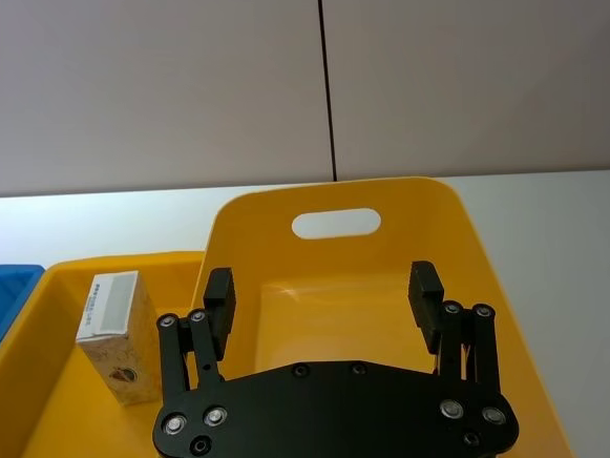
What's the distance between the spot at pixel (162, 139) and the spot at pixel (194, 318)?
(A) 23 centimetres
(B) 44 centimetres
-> (B)
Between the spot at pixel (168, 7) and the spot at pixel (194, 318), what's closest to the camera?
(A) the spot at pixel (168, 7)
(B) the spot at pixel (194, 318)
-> (B)
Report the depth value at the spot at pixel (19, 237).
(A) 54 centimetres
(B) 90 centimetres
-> (A)
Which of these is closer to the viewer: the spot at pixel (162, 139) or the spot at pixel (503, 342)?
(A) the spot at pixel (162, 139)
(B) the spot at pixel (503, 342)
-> (B)
